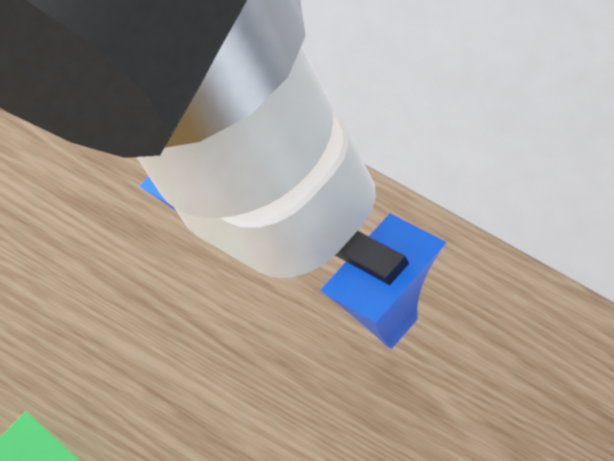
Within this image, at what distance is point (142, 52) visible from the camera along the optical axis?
0.488m

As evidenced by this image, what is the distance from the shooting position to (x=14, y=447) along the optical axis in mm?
907

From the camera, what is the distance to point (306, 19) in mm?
1945

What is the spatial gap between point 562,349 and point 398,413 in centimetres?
10.2

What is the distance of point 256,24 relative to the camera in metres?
0.545

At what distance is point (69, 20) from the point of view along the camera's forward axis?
473mm

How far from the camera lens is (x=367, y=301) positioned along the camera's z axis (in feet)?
2.001

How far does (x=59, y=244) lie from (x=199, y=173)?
0.417 meters

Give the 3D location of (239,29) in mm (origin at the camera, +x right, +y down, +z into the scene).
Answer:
(-22, -64, 541)

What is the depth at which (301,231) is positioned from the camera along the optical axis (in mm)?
603

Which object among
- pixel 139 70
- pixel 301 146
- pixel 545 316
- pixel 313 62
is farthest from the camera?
pixel 313 62

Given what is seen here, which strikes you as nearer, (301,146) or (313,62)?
(301,146)

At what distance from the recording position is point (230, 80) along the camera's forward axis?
0.547m

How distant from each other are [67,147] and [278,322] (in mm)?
166

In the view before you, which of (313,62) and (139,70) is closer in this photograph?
(139,70)

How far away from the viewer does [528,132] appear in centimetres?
190.0

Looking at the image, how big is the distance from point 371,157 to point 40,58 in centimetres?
139.1

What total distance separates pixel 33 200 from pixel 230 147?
17.38 inches

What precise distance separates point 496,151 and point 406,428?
3.202 feet

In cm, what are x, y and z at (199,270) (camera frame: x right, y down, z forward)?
(-6.3, 2.3, 98.0)

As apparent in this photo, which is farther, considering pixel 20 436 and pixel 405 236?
pixel 20 436

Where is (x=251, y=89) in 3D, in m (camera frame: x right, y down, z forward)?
(-0.018, -0.046, 0.555)

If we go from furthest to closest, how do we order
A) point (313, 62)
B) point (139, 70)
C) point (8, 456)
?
point (313, 62), point (8, 456), point (139, 70)
